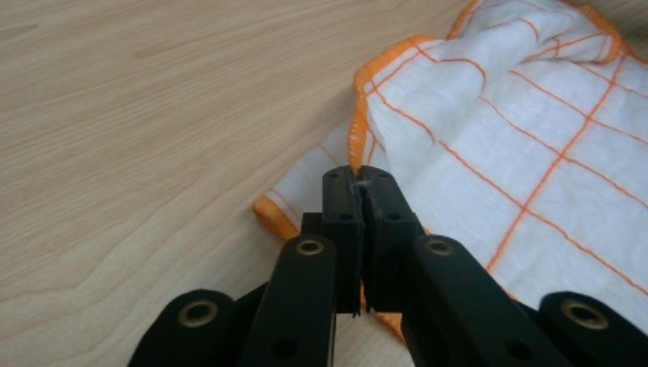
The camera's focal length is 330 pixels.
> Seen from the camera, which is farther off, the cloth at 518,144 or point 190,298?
cloth at 518,144
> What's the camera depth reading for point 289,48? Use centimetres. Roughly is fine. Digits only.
21
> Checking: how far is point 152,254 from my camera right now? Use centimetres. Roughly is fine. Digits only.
13
